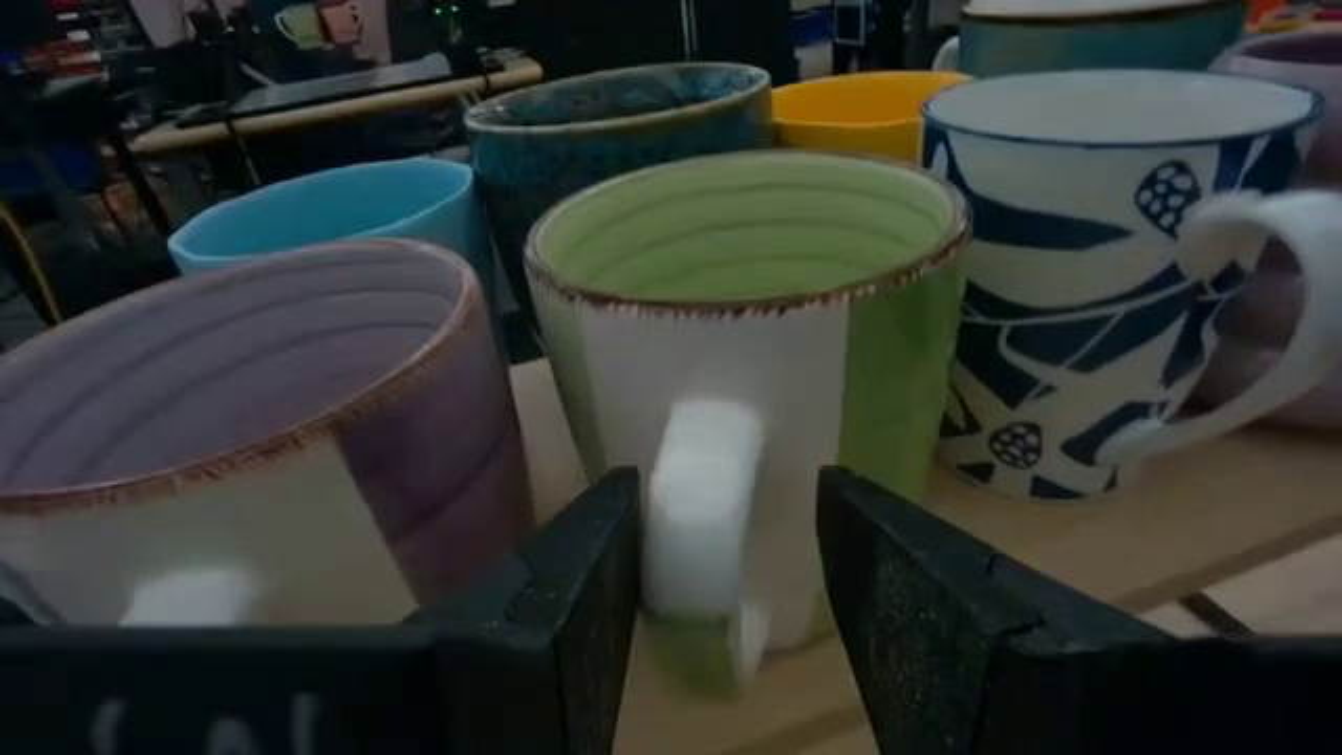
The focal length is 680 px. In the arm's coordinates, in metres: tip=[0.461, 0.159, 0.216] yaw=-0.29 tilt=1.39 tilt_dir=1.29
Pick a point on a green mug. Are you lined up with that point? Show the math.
Green mug: at (758, 359)
Spot straight below the gripper: (737, 502)
Gap right in the picture ≈ 0.005 m
Gap up in the picture ≈ 0.017 m
Picture right, in the arm's axes = (cos(yaw), sin(yaw)) = (cos(-0.29), sin(-0.29)) = (0.958, -0.286)
Picture up, in the arm's axes = (-sin(yaw), cos(yaw)) = (0.286, 0.958)
Move = gap right × picture right + gap up × picture up = 0.005 × (0.958, -0.286) + 0.017 × (0.286, 0.958) = (0.010, 0.015) m
Goal = tip + move = (0.461, 0.159) + (0.010, 0.015) = (0.471, 0.174) m
Length of the move = √(0.010² + 0.015²) = 0.018 m
Lined up (within 0.02 m)? 0.018 < 0.02, so yes
